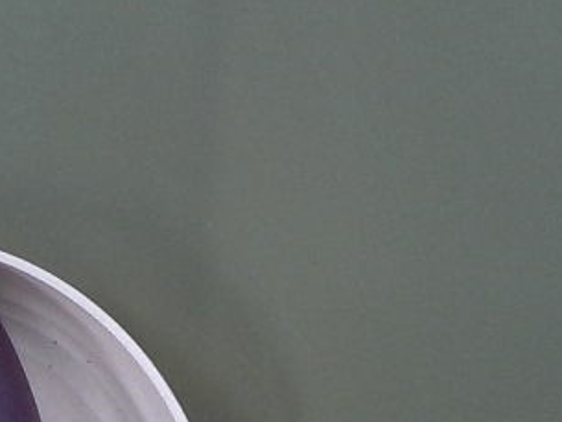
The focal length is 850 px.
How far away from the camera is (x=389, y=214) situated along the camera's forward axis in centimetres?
27.2

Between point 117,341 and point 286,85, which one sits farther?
point 286,85

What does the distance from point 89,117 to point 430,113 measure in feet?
0.359

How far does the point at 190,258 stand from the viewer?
10.68 inches

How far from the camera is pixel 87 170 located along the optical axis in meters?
0.277

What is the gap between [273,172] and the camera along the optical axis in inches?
10.82

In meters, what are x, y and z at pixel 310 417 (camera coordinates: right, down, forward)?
(0.009, 0.064, 0.263)

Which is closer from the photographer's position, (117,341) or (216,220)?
(117,341)

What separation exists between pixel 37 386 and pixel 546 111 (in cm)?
18.0

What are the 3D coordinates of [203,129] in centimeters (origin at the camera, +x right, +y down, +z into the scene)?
(-2.5, -2.6, 27.8)

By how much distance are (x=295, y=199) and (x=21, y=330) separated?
96mm

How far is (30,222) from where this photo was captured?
0.274m

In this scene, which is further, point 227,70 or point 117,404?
point 227,70

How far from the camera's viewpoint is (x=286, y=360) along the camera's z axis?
0.266 m

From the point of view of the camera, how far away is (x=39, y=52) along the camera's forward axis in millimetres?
283

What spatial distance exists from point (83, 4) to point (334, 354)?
0.462 feet

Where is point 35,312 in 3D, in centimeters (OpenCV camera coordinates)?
(-7.5, 3.1, 25.6)

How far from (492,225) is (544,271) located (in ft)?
0.068

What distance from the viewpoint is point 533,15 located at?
0.918 ft

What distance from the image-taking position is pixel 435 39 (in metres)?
0.280
